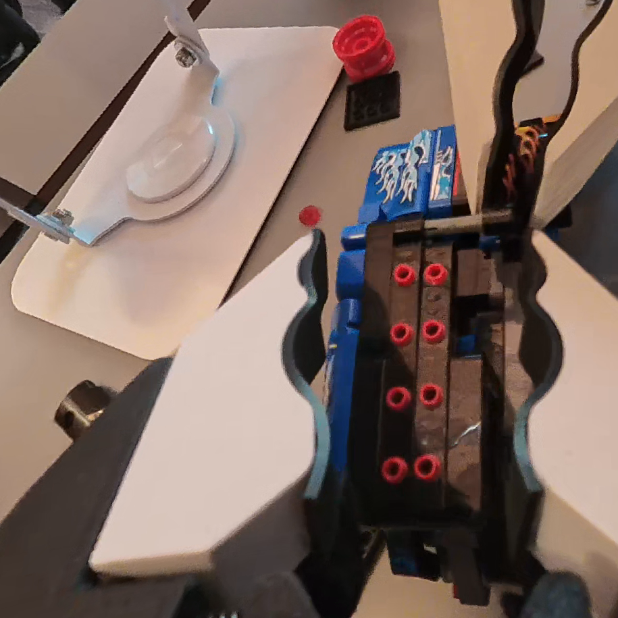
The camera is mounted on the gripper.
Given pixel <140, 12> and pixel <288, 125>, the farther one from the lens is pixel <140, 12>.
Depth-wise, of pixel <362, 178> and pixel <48, 369>, the nearer is pixel <362, 178>.
The distance from pixel <288, 125> to pixel <362, 178> is 2.7in.
Between pixel <186, 436> and pixel <490, 39>, the object deeper in the scene is pixel <490, 39>.
The depth of pixel <190, 68> is 15.3in.
The straight-line distance between pixel <140, 12> and pixel <490, 39> is 16.8in.
